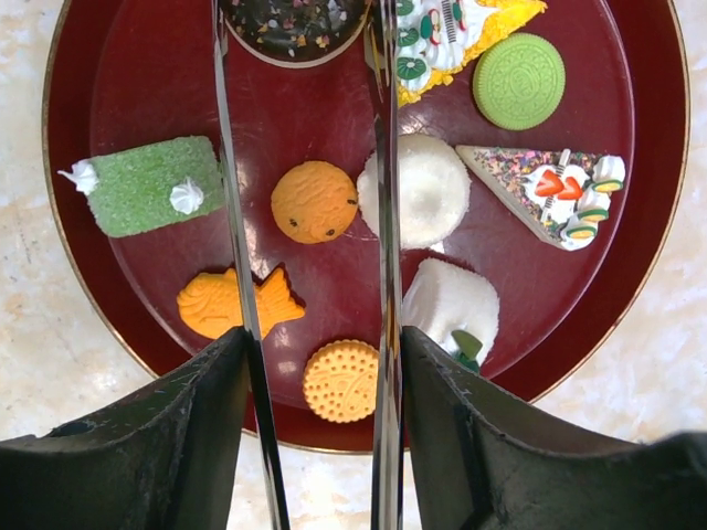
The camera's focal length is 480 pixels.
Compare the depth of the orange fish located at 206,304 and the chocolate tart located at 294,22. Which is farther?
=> The orange fish.
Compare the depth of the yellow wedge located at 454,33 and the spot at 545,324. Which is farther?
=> The spot at 545,324.
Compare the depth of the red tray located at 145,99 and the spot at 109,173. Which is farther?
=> The red tray located at 145,99.
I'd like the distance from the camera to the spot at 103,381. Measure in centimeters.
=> 26.5 cm.
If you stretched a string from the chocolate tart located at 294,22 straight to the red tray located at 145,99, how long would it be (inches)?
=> 3.8 in.
